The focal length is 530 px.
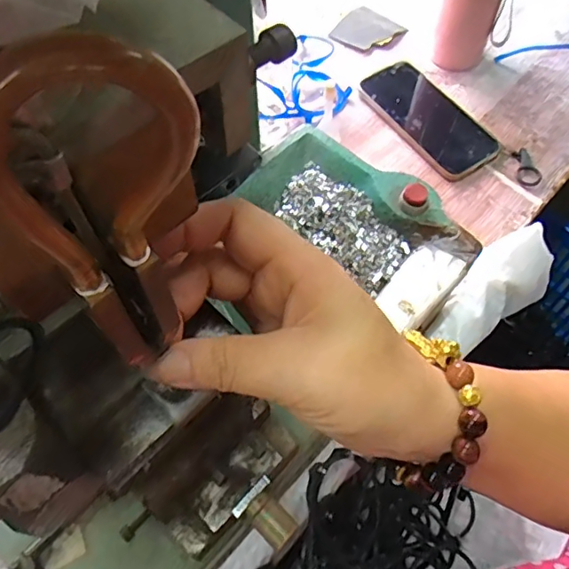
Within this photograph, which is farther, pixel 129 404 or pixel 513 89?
pixel 513 89

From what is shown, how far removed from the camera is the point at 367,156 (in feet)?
1.779

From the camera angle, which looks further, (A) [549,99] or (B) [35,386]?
(A) [549,99]

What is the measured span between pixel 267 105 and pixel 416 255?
25.5 centimetres

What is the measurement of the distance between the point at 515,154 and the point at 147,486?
460mm

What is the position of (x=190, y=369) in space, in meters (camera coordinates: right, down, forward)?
(-0.035, 0.031, 0.214)

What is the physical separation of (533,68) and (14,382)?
2.063ft

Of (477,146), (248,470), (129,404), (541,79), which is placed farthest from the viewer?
(541,79)

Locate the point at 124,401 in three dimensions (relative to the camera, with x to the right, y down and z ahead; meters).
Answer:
(-0.065, 0.047, 0.236)

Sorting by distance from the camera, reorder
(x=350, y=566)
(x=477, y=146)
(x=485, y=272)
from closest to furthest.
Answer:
(x=350, y=566) → (x=485, y=272) → (x=477, y=146)

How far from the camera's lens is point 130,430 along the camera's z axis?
23.2 centimetres

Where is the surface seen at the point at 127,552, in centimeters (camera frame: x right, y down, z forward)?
(-9.0, 15.4, 34.3)

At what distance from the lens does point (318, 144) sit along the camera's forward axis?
45.4 cm

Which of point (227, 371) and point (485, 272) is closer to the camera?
point (227, 371)

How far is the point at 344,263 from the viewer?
40.2cm

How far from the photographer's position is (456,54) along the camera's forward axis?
57.9 cm

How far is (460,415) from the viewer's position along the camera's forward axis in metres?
0.228

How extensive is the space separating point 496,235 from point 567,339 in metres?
0.713

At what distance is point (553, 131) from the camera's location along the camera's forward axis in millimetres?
544

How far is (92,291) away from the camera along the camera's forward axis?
15.7cm

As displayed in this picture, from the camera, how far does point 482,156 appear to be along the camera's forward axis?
528mm

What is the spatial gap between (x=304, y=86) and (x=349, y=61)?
0.065 metres

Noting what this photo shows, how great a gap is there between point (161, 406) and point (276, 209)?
0.232 m
